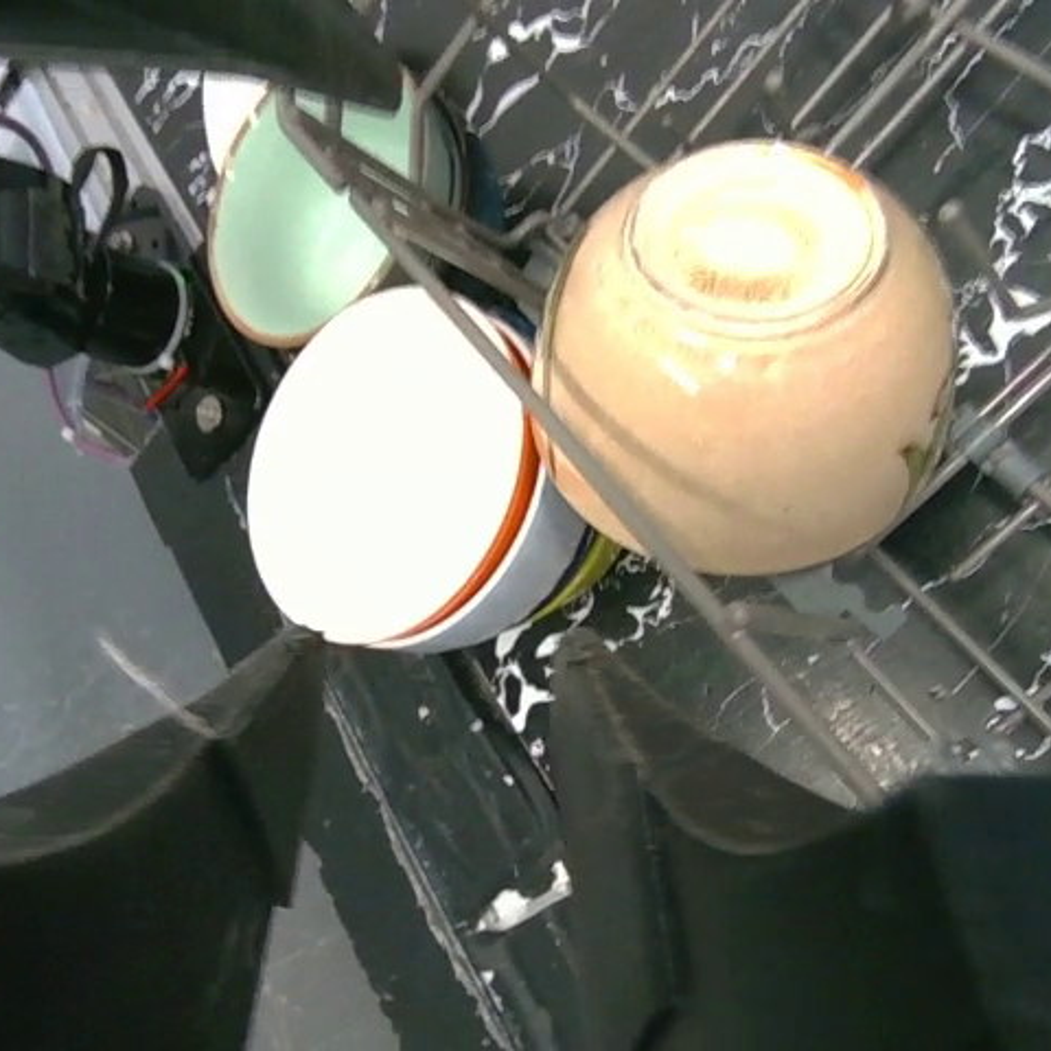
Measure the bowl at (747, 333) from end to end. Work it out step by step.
Actual size ~ 10.5 cm
Edge pixels: (624, 189), (905, 508)
Size in the image = sqrt((905 - 624)**2 + (508 - 189)**2) = 425 px
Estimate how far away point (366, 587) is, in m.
0.297
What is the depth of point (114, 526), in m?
0.577
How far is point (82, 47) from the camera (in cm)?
16.1
